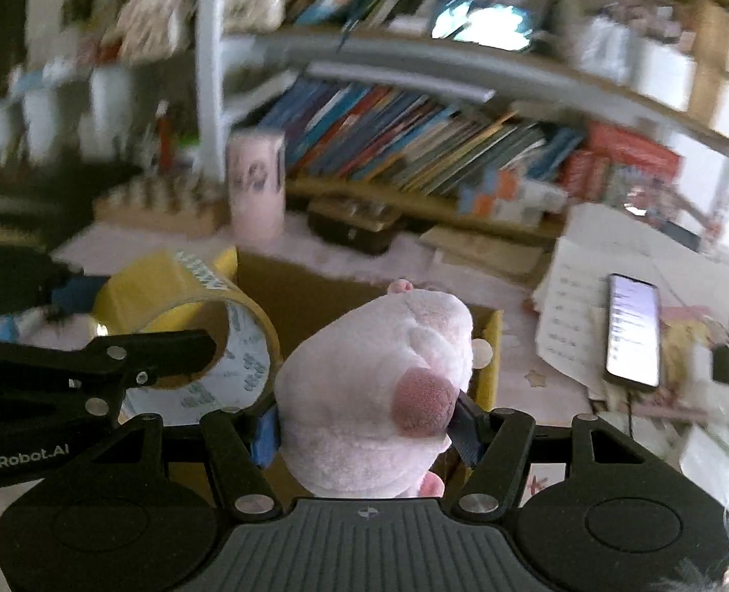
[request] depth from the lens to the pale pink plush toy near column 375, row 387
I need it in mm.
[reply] about 99 millimeters
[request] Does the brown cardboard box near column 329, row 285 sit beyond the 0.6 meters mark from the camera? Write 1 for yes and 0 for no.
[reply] 0
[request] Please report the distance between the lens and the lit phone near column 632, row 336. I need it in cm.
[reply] about 36.5 centimeters
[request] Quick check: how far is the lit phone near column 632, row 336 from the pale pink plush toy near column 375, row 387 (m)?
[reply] about 0.410 meters
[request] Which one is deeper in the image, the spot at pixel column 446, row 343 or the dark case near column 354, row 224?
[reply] the dark case near column 354, row 224
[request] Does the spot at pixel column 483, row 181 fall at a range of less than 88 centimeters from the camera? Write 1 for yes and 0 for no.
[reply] 1
